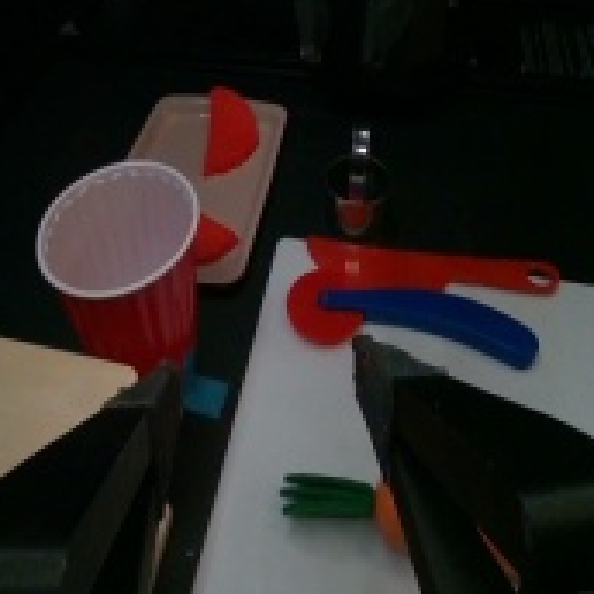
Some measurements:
Which one is farther, camera-wise: pixel (160,188) or pixel (22,388)?
Pixel (160,188).
need distance the tuft located at (326,488) to pixel (160,188)
6.8 inches.
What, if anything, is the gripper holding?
Nothing
In this photo, does the tuft located at (326,488) lie less than 5 inches from the point the shot was taken from? (yes/no)
No.
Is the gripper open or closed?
Open
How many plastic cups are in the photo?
There is one plastic cup.
